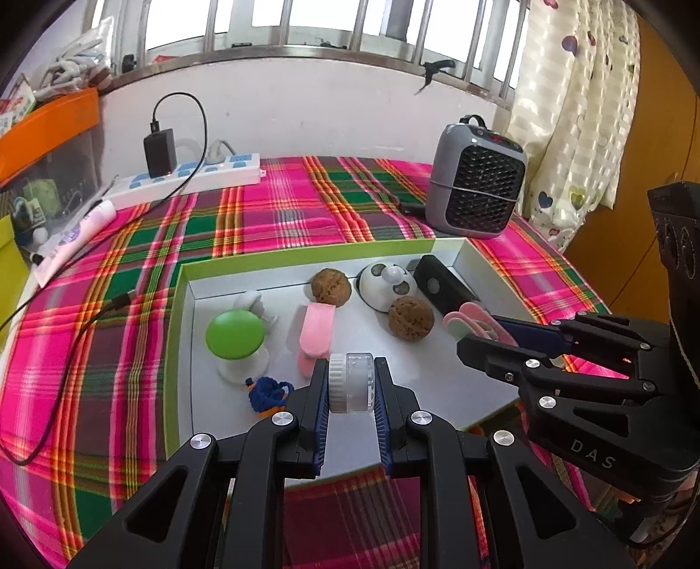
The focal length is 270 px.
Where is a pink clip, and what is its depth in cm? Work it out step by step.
Location: (317, 331)
Opposite edges: (310, 376), (320, 303)
Span in pixels = sqrt((320 - 310)^2 + (376 - 303)^2) = 74 px
Actual span: about 4.5 cm
Depth = focal length * actual span / span in pixels = 270 * 4.5 / 74 = 16.4 cm
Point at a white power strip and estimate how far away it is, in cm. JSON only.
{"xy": [241, 168], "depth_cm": 31.1}
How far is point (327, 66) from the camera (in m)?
0.36
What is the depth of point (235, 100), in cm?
35.8
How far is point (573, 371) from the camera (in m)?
0.18
